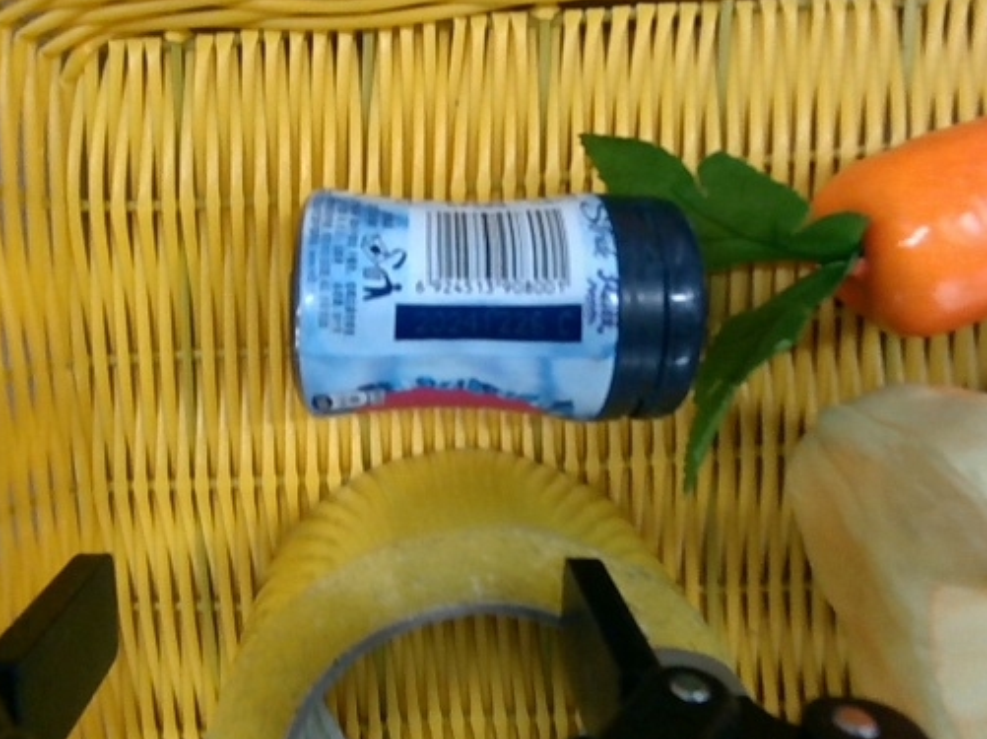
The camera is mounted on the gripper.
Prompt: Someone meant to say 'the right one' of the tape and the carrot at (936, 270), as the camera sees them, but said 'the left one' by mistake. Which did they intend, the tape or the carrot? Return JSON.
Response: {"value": "the carrot"}

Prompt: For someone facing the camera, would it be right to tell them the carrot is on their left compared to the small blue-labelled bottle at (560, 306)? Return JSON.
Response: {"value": "yes"}

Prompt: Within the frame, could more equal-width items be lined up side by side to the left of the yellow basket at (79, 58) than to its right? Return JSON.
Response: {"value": "no"}

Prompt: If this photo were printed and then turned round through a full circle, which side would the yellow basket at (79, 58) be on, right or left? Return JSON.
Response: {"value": "left"}

